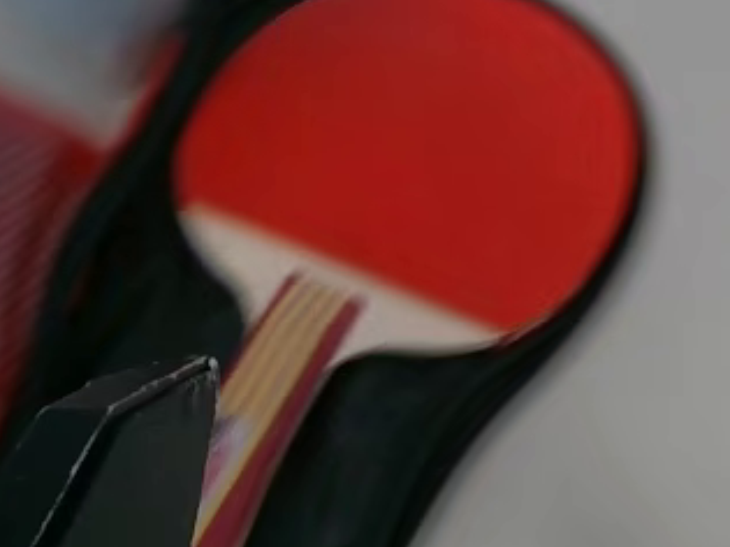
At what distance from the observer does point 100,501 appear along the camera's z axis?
0.237 ft

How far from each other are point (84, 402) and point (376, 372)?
197mm

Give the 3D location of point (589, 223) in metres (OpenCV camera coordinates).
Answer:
(0.076, -0.017, 0.306)

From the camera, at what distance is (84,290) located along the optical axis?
280 mm

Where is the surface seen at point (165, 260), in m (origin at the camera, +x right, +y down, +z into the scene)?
(-0.062, -0.004, 0.290)

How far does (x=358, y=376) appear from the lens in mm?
273

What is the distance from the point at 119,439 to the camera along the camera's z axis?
77mm

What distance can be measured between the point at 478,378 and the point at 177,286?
0.097 meters

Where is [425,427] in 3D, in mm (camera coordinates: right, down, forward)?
(18, 46, 269)

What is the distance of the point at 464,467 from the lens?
276 millimetres

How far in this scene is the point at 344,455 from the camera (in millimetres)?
263

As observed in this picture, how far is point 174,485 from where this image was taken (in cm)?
9.2

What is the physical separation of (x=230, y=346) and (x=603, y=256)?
12.7cm

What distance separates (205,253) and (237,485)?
0.262 feet

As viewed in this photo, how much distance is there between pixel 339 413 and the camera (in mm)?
267

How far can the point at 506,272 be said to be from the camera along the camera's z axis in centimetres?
29.5

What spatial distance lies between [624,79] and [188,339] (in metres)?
0.185
